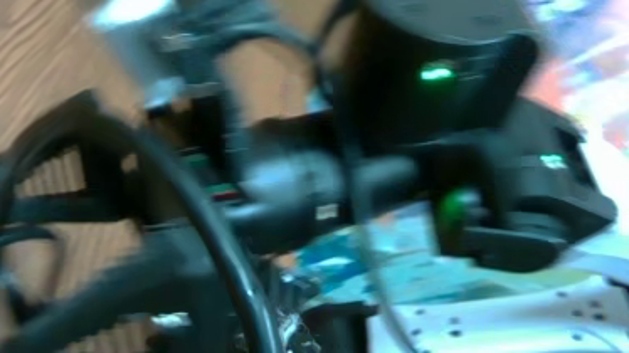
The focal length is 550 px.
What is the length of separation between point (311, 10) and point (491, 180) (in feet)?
2.15

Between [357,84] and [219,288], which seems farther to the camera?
[357,84]

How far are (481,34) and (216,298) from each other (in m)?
0.13

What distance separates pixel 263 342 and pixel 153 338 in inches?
4.11

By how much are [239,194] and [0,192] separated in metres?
0.11

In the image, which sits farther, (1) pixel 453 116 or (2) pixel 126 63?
(1) pixel 453 116

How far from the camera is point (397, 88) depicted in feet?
0.66

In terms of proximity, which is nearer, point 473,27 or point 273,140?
point 473,27

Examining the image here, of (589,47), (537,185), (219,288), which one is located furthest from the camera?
(589,47)

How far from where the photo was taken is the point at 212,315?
0.17m

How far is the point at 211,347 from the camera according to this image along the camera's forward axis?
17.2cm

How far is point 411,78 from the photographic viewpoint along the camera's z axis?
0.20 m

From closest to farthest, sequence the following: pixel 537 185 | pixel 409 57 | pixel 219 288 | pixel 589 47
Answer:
pixel 219 288
pixel 409 57
pixel 537 185
pixel 589 47

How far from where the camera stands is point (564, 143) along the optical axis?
0.954ft

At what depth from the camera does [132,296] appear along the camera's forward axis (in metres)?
0.15

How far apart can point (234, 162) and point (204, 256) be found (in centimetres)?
5.2

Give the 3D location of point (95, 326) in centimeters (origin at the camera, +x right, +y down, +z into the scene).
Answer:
(-6.4, 4.3, 15.5)

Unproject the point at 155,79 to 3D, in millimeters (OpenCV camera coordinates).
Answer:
(-52, -32, 175)

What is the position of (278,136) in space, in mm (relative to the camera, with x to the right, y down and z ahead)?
(-15, -17, 227)

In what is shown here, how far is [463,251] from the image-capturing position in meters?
0.26

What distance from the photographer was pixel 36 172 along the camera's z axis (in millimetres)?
238

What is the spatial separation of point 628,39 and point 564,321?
64.3 cm

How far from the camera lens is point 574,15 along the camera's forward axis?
0.85 meters
